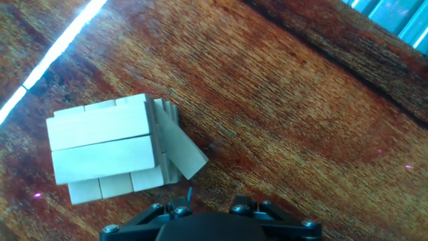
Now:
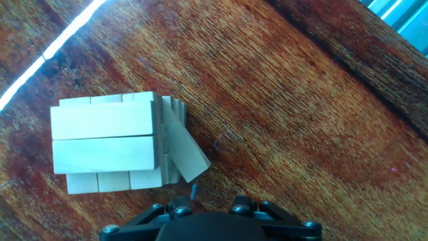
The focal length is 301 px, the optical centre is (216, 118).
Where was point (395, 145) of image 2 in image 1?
[380, 122]
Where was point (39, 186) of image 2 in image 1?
[39, 206]
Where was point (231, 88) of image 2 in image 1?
[219, 86]
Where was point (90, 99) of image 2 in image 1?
[84, 107]
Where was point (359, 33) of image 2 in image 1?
[332, 21]
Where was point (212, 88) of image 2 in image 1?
[200, 88]
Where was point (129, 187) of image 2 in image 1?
[132, 189]
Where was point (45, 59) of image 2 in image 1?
[33, 79]
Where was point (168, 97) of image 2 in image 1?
[160, 100]
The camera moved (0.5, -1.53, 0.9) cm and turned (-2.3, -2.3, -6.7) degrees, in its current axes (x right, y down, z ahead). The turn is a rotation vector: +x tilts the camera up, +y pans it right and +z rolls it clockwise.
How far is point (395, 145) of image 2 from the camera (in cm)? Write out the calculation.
Same point in image 1: (380, 122)
Lens distortion: small
Corrected for the turn = (380, 122) rotated by (2.3, 2.3, 6.7) degrees = (395, 130)
Shift in y = 130 - 145 = -15 px
Pixels from centre = 130 - 118 = 12 px
Depth = (focal length * move down - pixels from centre * move ahead) / shift = (301 * (-1.53) - 12 * 0.9) / (-15) = (-460.53 - 10.8) / (-15) = -471.33 / (-15) = 31.4 cm
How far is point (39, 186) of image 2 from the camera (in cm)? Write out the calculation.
Same point in image 1: (39, 206)
Lens distortion: small
Corrected for the turn = (39, 206) rotated by (2.3, 2.3, 6.7) degrees = (48, 171)
Shift in y = 171 - 186 = -15 px
Pixels from centre = 171 - 118 = 53 px
Depth = (focal length * move down - pixels from centre * move ahead) / shift = (301 * (-1.53) - 53 * 0.9) / (-15) = (-460.53 - 47.7) / (-15) = -508.23 / (-15) = 33.9 cm
